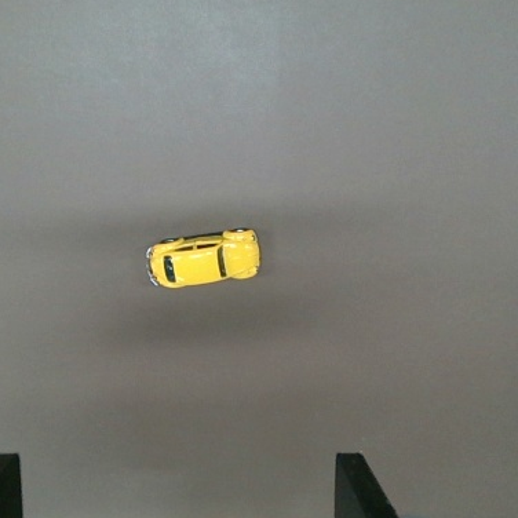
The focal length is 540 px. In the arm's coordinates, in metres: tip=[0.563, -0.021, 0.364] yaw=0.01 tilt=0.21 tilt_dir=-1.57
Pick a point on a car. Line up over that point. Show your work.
Car: at (216, 255)
Where the gripper would land: (202, 213)
Offset right in the picture ≈ 0.013 m
Offset up in the picture ≈ -0.032 m
Picture right, in the arm's axes = (cos(yaw), sin(yaw)) = (cos(0.01), sin(0.01)) = (1.000, 0.010)
Picture up, in the arm's axes = (-sin(yaw), cos(yaw)) = (-0.010, 1.000)
Move = offset right * picture right + offset up * picture up = 0.013 * (1.000, 0.010) + (-0.032) * (-0.010, 1.000) = (0.013, -0.032) m
New position = tip + move = (0.563, -0.021) + (0.013, -0.032) = (0.576, -0.053) m
Distance to move = sqrt(0.013^2 + (-0.032)^2) = 0.035 m
Lined up before moving (within 0.02 m)? 0.035 >= 0.02, so no
